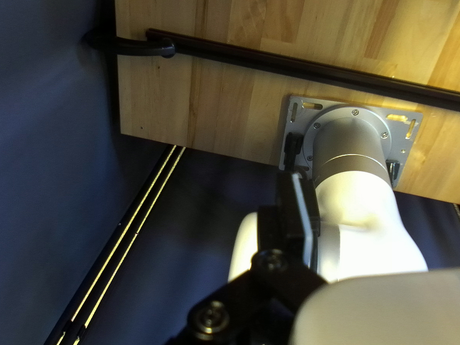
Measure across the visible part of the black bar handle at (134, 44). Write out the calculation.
Actual size ≈ 12.0 cm
Edges: (83, 38), (175, 50)
Size in the image = √((175 - 83)² + (50 - 38)²) = 93 px
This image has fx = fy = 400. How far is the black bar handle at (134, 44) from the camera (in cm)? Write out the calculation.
Distance from the camera = focal length × actual size / size in the image = 400 × 12.0 / 93 = 51.6 cm
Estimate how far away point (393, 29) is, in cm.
49.5
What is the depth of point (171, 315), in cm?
70.9
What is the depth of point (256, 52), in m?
0.529
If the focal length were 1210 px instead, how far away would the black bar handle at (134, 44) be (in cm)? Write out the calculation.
Distance from the camera = focal length × actual size / size in the image = 1210 × 12.0 / 93 = 156.1 cm
